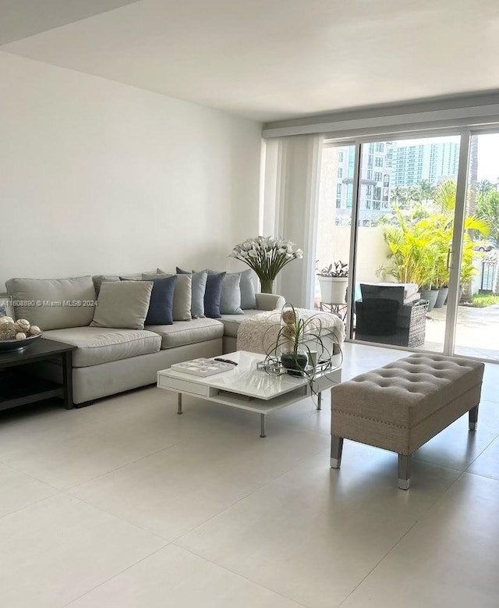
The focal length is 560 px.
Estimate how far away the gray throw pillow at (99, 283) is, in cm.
479.3
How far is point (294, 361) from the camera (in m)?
3.680
